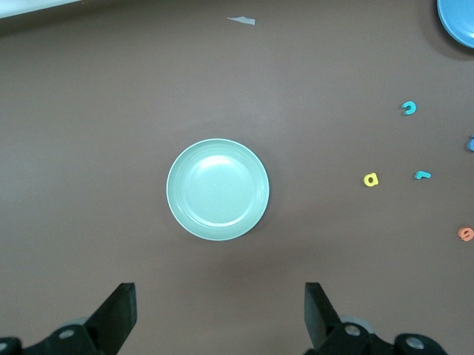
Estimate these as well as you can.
the round shallow pale mint-green plate near (218, 188) relative to the jaws, all three axes please
(Unit: millimeters)
32 left, 12 up, 406 forward
